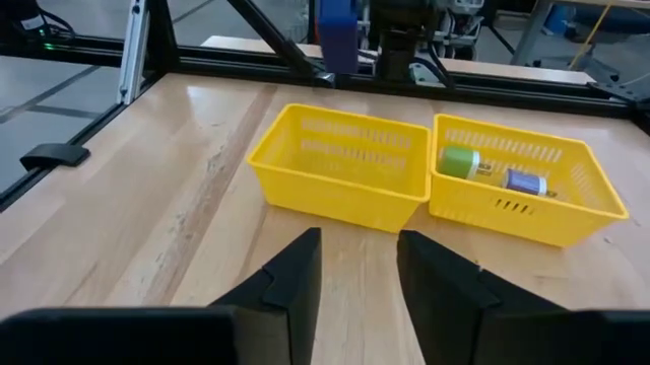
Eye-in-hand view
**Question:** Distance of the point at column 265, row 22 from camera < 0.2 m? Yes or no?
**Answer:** No.

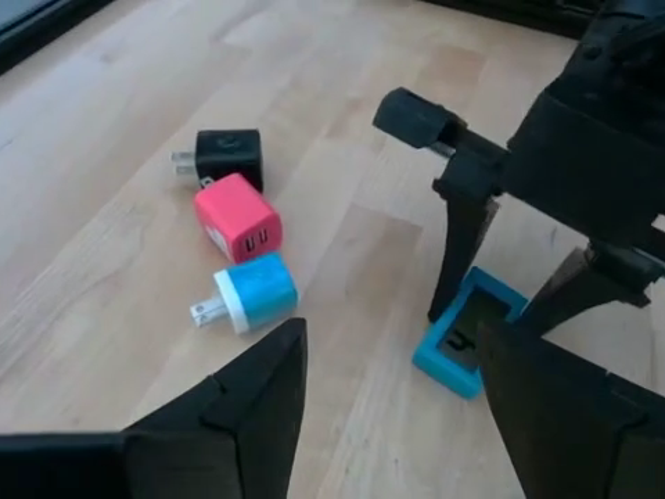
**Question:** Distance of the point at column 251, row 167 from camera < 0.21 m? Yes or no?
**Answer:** No.

